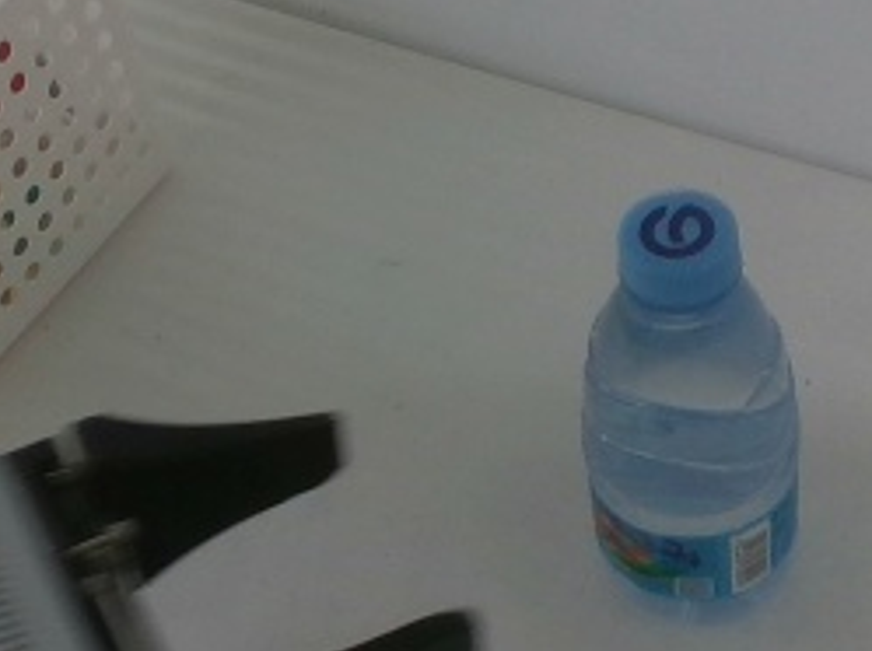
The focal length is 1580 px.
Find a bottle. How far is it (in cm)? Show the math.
Pixel: (691, 383)
Endpoints: (586, 399), (793, 399)
Apparent span = 793 - 586 = 207 px
True span ≈ 5.7 cm
Distance from the camera = focal length × true span / apparent span = 1580 × 5.7 / 207 = 43.5 cm
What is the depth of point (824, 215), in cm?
61.7
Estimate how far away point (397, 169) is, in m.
0.670
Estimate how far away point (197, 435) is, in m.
0.434
